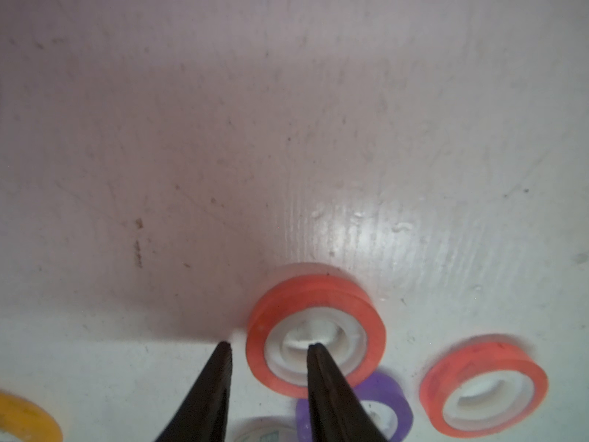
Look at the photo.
1. From the camera's view, which way would the purple roll near (x=378, y=392) have to be slid to move it away from the gripper, left or right? Return JSON.
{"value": "right"}
2. If a line-scan sensor read this frame column by column starting from the right edge, which would it capture first, the purple roll near (x=378, y=392) or the orange tape roll near (x=484, y=387)? Return JSON.
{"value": "the orange tape roll"}
